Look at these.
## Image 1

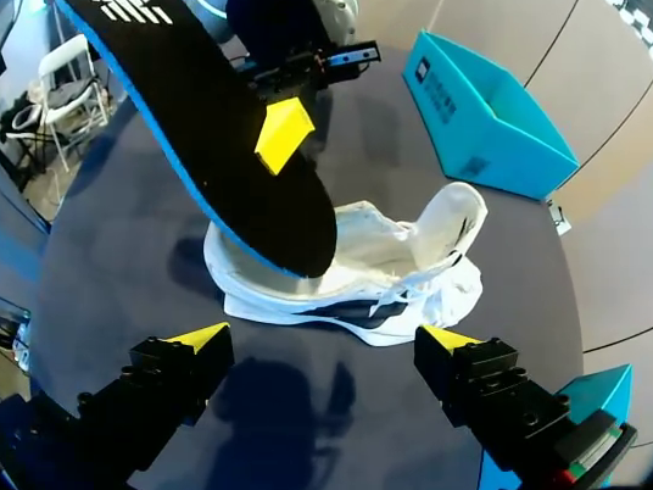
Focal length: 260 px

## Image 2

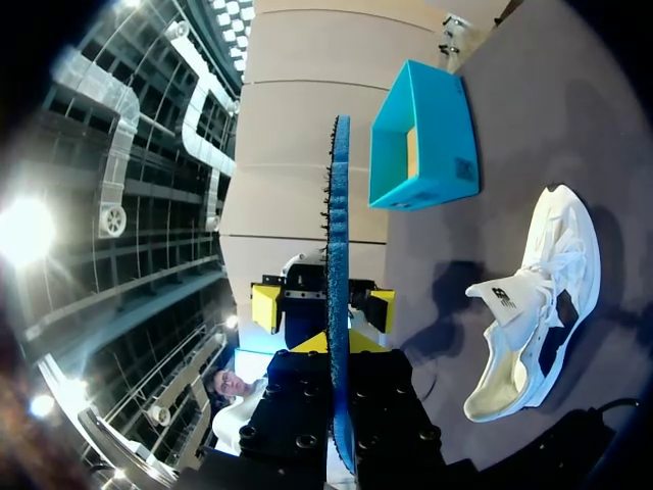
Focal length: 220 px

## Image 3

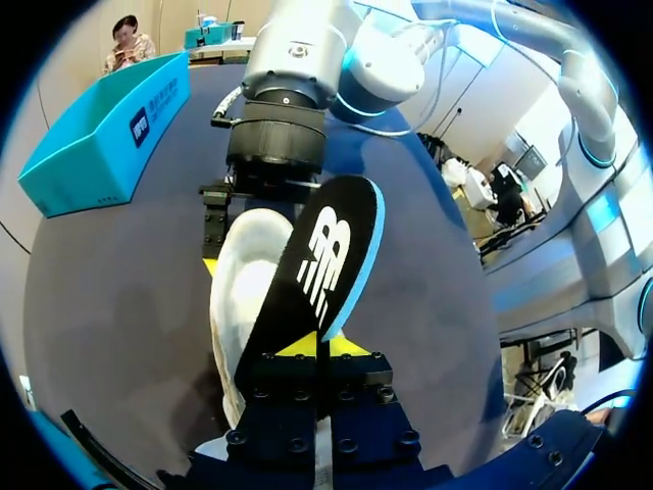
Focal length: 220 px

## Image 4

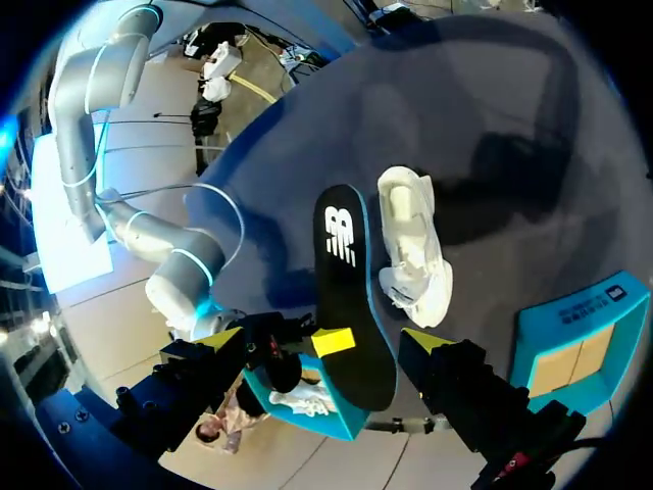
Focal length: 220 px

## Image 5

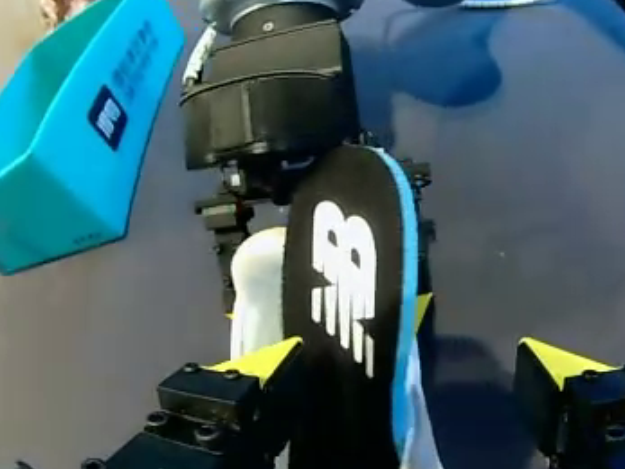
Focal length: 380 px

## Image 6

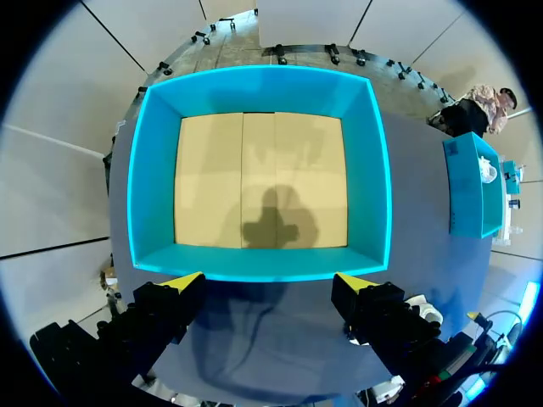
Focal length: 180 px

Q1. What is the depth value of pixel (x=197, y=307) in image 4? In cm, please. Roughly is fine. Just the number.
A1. 32

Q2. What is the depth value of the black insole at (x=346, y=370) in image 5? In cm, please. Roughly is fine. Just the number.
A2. 13

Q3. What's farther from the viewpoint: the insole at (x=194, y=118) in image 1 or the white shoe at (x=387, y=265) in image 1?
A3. white shoe

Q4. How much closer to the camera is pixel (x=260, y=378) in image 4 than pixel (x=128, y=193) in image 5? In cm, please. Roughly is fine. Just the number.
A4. 14

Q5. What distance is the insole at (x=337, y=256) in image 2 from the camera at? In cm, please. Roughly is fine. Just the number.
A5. 8

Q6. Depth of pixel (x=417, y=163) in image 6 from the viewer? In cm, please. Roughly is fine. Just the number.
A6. 35

